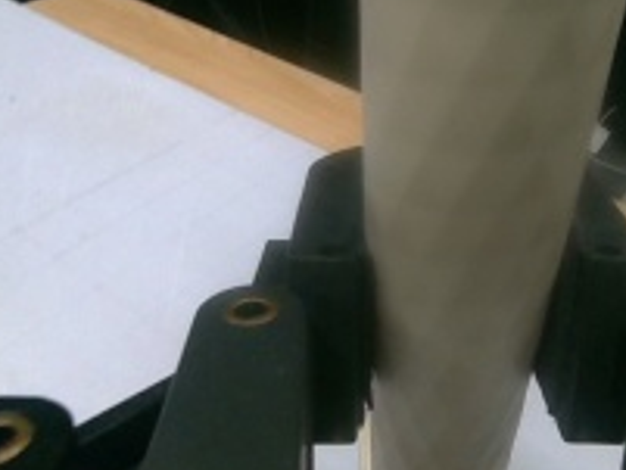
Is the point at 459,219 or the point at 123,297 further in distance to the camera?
the point at 123,297

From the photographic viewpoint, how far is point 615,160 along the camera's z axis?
155.2 centimetres

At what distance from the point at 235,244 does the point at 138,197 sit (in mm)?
63

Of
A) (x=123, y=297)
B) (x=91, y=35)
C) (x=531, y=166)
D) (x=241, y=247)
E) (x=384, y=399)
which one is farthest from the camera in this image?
(x=91, y=35)

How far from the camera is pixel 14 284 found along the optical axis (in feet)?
1.022

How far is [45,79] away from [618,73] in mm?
1478

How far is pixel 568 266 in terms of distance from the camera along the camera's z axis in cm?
7.7

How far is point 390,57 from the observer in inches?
2.44

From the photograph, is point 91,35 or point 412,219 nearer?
point 412,219

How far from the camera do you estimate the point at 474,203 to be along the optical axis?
0.067 metres

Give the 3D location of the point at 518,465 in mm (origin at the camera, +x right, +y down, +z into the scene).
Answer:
(75, 84, 246)

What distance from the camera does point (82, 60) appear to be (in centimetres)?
46.8

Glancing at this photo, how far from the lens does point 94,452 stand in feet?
0.225

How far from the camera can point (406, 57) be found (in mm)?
61

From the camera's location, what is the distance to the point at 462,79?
0.059 metres

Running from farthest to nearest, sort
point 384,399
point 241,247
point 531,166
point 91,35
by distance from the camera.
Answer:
point 91,35, point 241,247, point 384,399, point 531,166

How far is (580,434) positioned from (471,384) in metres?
0.014

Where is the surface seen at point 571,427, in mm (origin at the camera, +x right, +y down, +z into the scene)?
(32, 24, 81)

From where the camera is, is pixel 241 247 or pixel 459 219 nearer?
pixel 459 219

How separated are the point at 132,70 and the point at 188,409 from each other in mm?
433

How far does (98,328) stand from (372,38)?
25.4cm

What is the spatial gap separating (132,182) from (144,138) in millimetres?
43

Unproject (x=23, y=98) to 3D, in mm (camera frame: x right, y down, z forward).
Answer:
(-175, -84, 429)
